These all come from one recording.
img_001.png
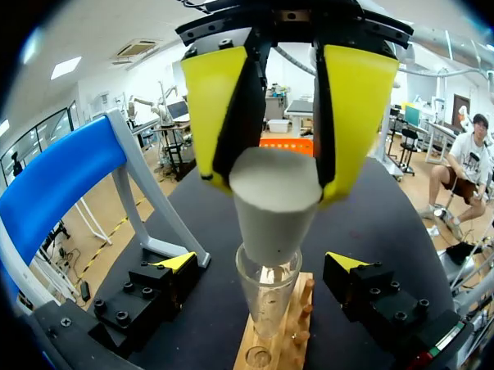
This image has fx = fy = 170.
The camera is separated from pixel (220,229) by 1.1 feet.
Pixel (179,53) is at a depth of 12.4 feet.
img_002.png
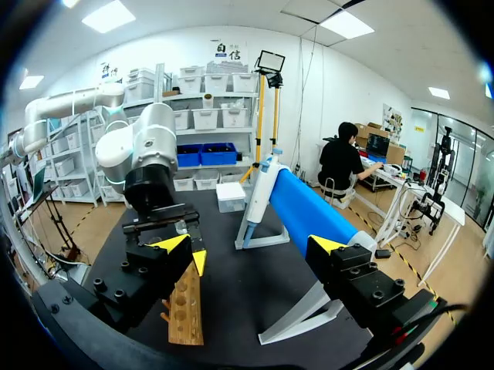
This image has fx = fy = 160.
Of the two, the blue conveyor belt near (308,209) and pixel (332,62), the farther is pixel (332,62).
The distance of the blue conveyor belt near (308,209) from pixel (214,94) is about 5.9 feet.
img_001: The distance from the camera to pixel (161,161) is 8.8 feet.
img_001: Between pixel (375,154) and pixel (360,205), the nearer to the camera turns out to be pixel (360,205).
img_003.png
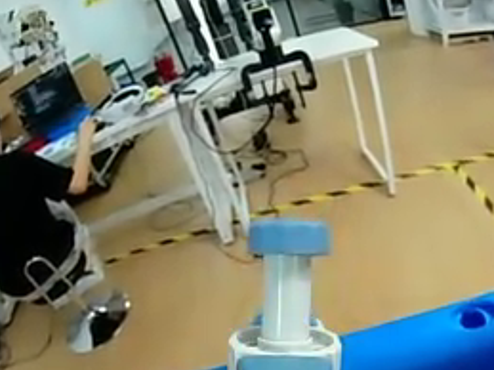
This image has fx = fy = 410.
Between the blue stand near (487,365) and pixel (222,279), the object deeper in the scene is pixel (222,279).
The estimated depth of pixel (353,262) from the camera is 5.1 feet.
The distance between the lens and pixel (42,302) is 5.0 feet.
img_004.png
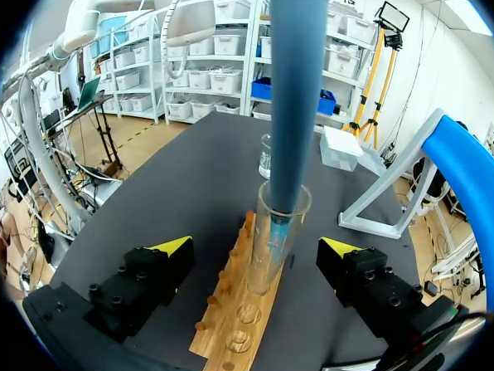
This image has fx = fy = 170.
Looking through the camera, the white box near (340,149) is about 1.3 feet away.
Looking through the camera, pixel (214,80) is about 5.1 feet away.
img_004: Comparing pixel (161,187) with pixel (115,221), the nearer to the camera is pixel (115,221).
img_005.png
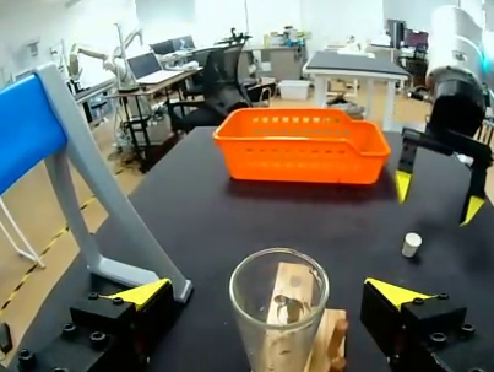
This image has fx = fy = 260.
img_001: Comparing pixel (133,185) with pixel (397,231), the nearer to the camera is pixel (397,231).
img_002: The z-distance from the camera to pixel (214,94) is 5.3 feet.
